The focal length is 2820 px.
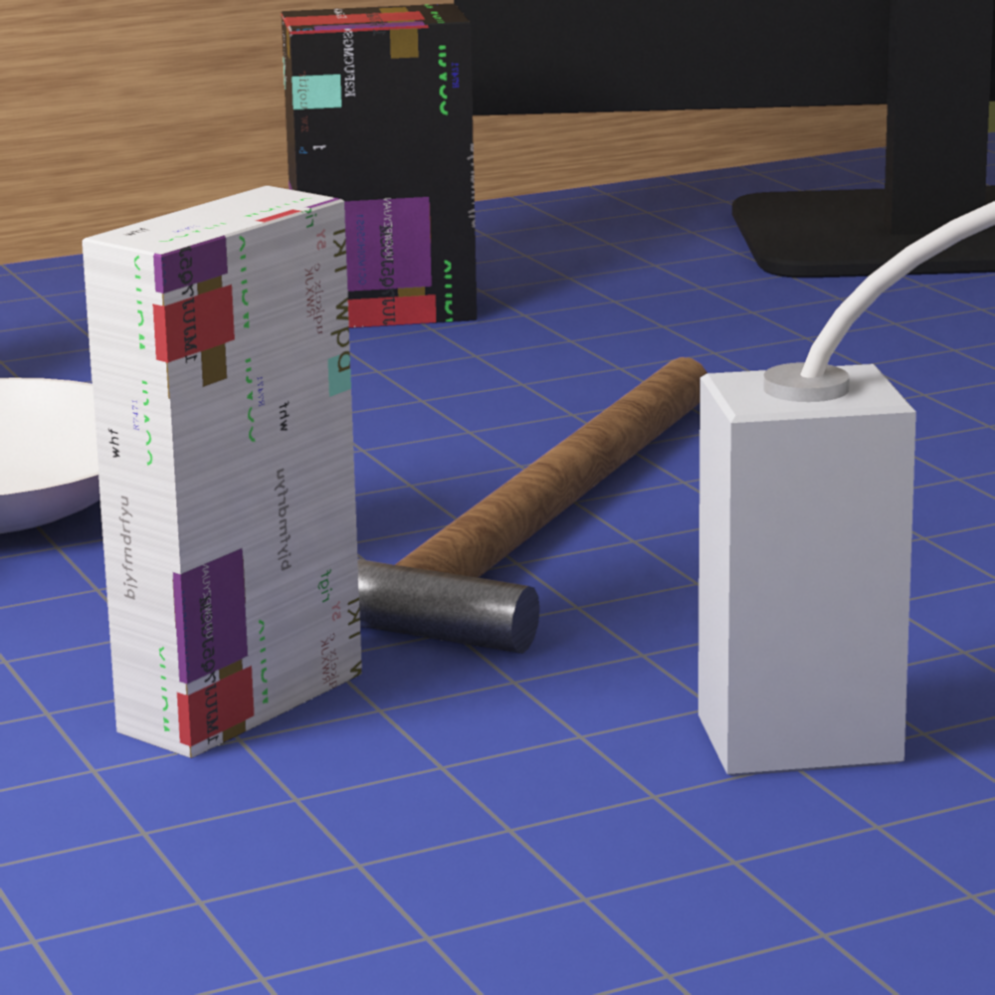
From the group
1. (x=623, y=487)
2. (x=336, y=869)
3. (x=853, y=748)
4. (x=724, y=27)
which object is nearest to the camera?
(x=336, y=869)

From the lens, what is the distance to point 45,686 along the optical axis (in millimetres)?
1084

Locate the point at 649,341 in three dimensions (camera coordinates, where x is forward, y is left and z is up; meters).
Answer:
(1.498, -0.081, 0.083)

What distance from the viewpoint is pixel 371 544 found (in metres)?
1.221

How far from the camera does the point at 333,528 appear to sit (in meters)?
1.057

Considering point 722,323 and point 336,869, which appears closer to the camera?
point 336,869

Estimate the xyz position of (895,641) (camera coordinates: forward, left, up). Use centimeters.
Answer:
(98.7, -13.9, -5.0)

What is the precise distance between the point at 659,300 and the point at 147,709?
61.5 cm

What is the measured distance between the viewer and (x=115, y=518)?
3.308 feet

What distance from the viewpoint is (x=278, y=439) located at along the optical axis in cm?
102.2

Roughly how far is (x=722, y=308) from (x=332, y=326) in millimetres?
554

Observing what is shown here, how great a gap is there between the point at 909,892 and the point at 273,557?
268 millimetres

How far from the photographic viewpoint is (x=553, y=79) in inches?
64.71

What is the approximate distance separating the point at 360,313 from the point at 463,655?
45.7 cm

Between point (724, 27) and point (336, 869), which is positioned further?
point (724, 27)

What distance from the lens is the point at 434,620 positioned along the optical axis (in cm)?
110.6

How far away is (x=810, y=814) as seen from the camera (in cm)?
96.9
